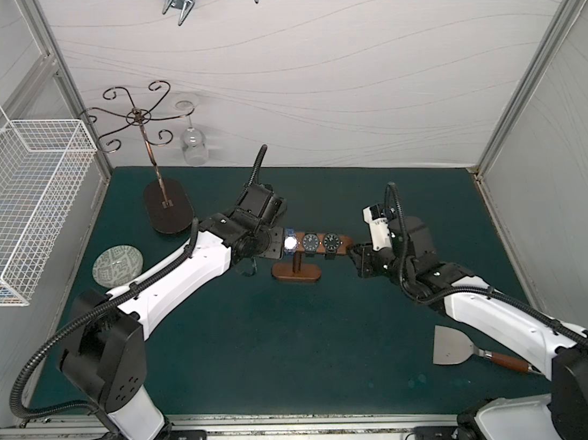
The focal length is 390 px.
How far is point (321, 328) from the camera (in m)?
0.916
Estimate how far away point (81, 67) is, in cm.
100.1
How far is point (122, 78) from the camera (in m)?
1.019
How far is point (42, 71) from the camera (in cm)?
88.8
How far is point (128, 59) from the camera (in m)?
0.994
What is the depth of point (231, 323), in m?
0.921
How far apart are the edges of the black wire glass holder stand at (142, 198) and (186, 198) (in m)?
0.127
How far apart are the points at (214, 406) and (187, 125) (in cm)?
63.4
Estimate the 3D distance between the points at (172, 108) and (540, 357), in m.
0.825
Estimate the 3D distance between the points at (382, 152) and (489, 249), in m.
0.409
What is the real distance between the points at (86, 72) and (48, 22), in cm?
13.9
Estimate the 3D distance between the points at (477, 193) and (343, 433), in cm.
80.0
